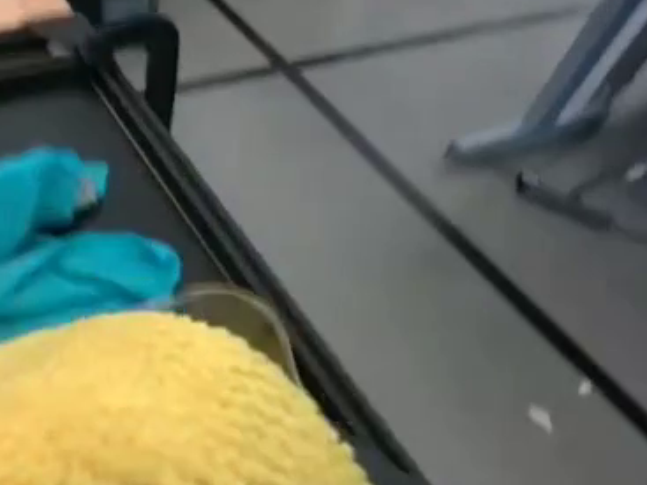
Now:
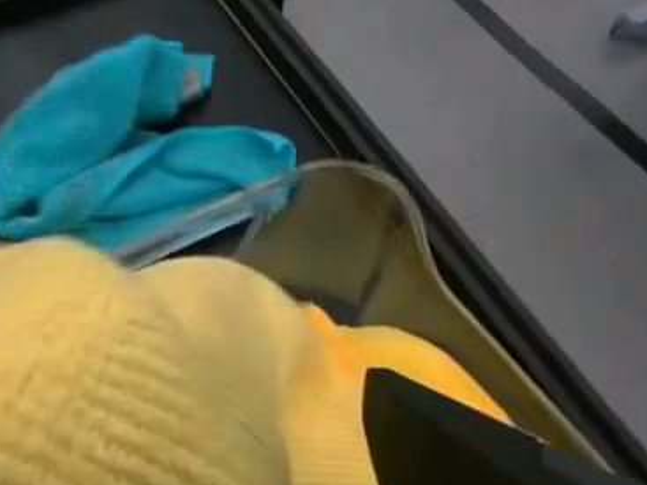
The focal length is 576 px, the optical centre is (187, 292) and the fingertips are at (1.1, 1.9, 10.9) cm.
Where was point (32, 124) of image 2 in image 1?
out of view
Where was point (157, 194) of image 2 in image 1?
[51, 297]
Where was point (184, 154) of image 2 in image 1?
[78, 260]
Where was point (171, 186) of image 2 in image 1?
[64, 289]
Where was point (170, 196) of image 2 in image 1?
[62, 299]
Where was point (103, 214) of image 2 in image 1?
out of view
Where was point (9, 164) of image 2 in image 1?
out of view
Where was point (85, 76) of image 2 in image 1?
out of view
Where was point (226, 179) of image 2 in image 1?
[115, 284]
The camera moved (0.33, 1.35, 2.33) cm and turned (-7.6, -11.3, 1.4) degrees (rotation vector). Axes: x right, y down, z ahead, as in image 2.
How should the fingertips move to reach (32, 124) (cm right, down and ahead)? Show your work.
Match in image 1: out of view, so can't triangulate
Depth by eye ≈ 33.2 cm
Right of the camera = (x - centre x) × depth / focal length = (32 - 187) × 33.2 / 576 = -8.9 cm
Down from the camera = (y - centre y) × depth / focal length = (124 - 292) × 33.2 / 576 = -9.7 cm
Offset = (right, down, depth) - fingertips = (-8.9, -9.7, 33.2) - (1.1, 1.9, 10.9) = (-10.0, -11.6, 22.3) cm
Would the fingertips close on that exact spot? no
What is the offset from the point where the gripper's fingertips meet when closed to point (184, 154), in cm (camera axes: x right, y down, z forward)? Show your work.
Match in image 1: (78, 260)
Lens distortion: small
Without the rotation = (78, 260) rotated by (7.6, 11.3, -1.4) degrees = (191, 185)
Disparity in y = 185 - 154 = 31 px
Pixels from centre = 185 - 292 = -107 px
Depth = (focal length × move down - pixels from centre × move ahead) / disparity = (576 × 1.35 - (-107) × 2.33) / 31 = (777.6 - (-249.31)) / 31 = 1026.91 / 31 = 33.1 cm
Right of the camera = (x - centre x) × depth / focal length = (184 - 187) × 33.1 / 576 = -0.2 cm
Down from the camera = (y - centre y) × depth / focal length = (154 - 292) × 33.1 / 576 = -7.9 cm
Offset = (right, down, depth) - fingertips = (-0.2, -7.9, 33.1) - (1.1, 1.9, 10.9) = (-1.3, -9.8, 22.2) cm
Would the fingertips close on that exact spot? no
